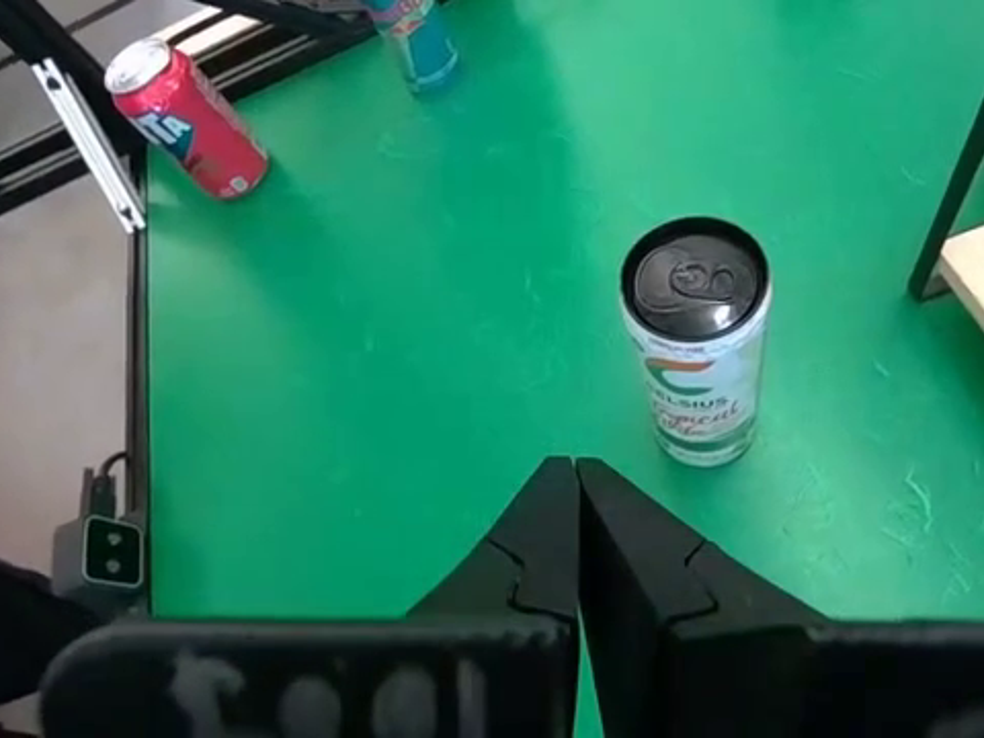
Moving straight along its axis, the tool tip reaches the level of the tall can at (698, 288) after 14.8 cm.
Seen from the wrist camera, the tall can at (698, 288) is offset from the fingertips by 5.9 cm to the right.
